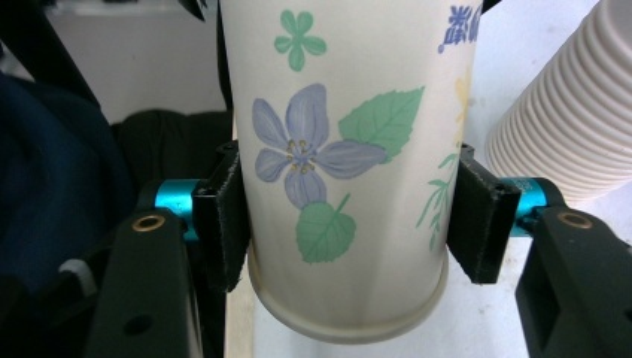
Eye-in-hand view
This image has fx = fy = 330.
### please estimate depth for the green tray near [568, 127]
I can't see the green tray here.

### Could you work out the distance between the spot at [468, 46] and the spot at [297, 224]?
They're about 5.5 cm apart.

